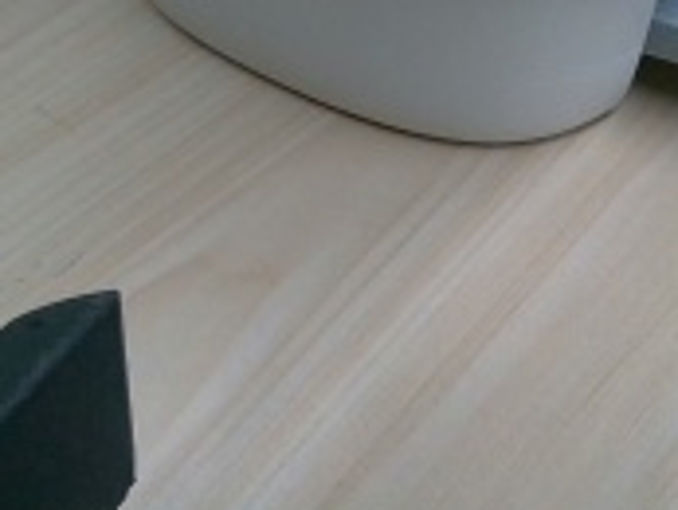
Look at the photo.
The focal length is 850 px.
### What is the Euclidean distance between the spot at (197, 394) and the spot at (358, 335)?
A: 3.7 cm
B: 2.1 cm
A

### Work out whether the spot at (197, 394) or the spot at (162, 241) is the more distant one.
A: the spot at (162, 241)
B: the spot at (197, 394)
A

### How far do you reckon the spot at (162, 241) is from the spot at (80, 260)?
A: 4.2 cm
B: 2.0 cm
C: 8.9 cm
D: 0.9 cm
B

